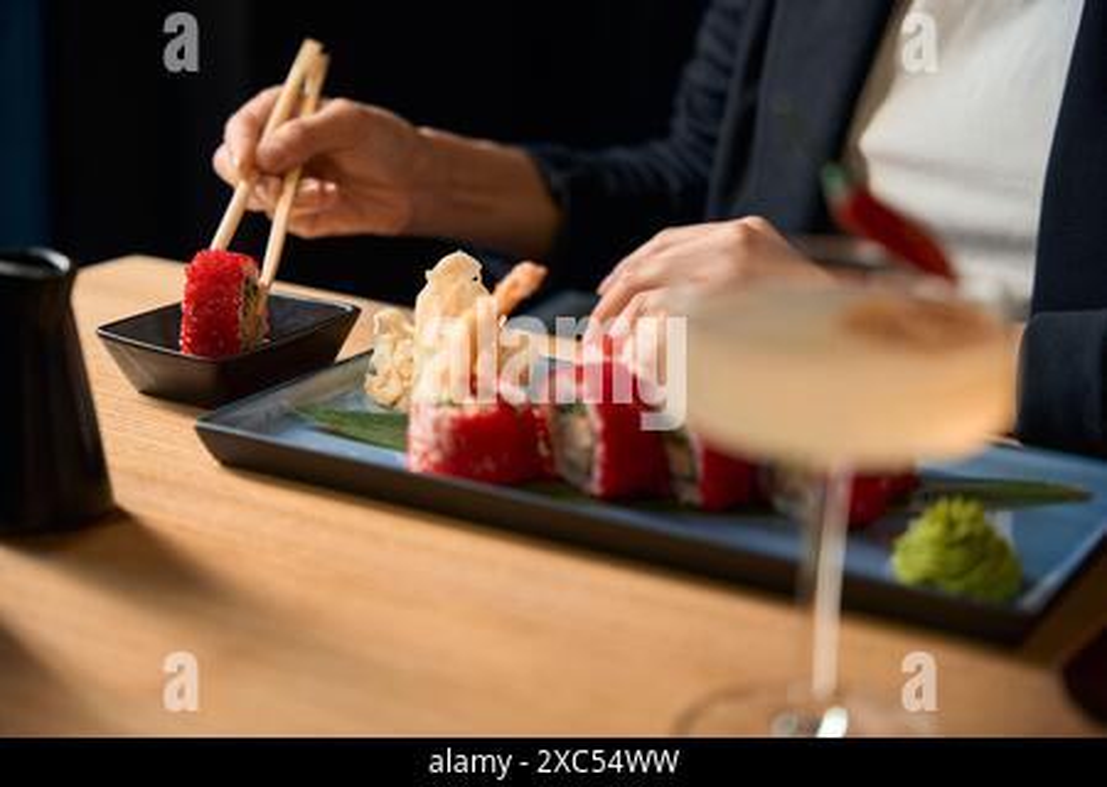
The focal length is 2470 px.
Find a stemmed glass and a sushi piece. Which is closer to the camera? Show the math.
Stemmed glass: pixel (835, 429), depth ≈ 69.1 cm
Sushi piece: pixel (466, 407), depth ≈ 87.8 cm
Compare the depths: 69.1 < 87.8
Closer to the camera: stemmed glass
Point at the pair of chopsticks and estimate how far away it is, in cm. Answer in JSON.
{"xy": [284, 109], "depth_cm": 113.6}
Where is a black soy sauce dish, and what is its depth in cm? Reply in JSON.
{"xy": [234, 372], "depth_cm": 96.8}
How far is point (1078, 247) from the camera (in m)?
1.10
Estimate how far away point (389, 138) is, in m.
1.21
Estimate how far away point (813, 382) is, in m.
0.68
